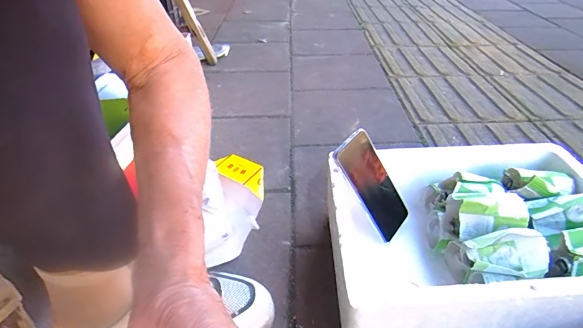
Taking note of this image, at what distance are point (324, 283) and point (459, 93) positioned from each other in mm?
759

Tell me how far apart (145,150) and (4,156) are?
9.0cm

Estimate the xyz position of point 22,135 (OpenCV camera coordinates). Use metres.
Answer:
(-0.156, -0.017, 0.239)

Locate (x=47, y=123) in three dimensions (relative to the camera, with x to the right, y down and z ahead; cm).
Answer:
(-14.6, -2.4, 24.7)

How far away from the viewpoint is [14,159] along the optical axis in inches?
9.70

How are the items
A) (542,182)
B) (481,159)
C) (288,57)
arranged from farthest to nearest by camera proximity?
(288,57), (481,159), (542,182)

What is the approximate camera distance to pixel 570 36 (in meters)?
1.552

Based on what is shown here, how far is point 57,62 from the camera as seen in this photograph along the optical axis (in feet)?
0.763

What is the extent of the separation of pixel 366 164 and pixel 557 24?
170.3 centimetres

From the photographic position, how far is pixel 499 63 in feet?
4.078

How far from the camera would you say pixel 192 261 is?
0.801 ft

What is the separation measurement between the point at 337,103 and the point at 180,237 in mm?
816

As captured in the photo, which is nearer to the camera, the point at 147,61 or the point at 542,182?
the point at 147,61

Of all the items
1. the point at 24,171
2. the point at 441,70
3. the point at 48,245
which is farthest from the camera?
the point at 441,70

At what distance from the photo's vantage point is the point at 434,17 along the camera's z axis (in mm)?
1706

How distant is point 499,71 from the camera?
3.869 feet

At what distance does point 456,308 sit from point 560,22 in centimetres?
188.2

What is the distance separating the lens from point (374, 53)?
133.7 centimetres

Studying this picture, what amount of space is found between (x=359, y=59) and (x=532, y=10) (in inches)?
49.56

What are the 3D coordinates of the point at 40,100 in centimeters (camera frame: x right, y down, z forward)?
(-14.3, -3.7, 23.5)

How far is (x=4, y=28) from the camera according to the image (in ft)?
0.652

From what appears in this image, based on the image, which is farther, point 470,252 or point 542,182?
point 542,182

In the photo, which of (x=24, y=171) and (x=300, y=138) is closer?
(x=24, y=171)
